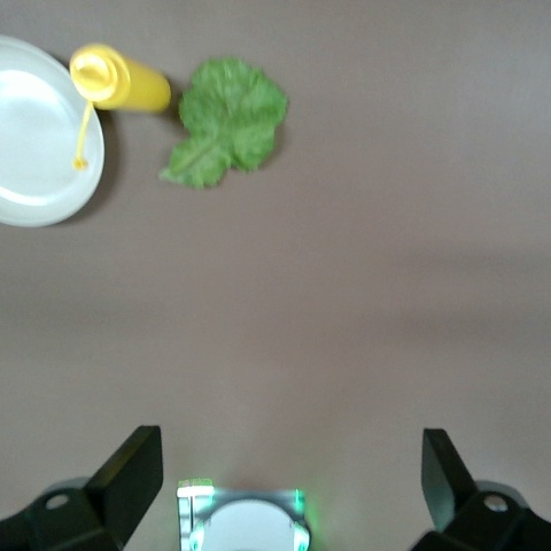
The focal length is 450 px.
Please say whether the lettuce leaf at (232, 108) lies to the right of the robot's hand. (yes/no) no
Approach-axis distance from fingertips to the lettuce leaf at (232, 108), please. 36 cm
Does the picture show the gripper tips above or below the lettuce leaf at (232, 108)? below
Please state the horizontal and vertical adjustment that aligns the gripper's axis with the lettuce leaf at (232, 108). left by 9 cm; up by 21 cm
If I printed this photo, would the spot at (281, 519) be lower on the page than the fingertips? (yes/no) yes
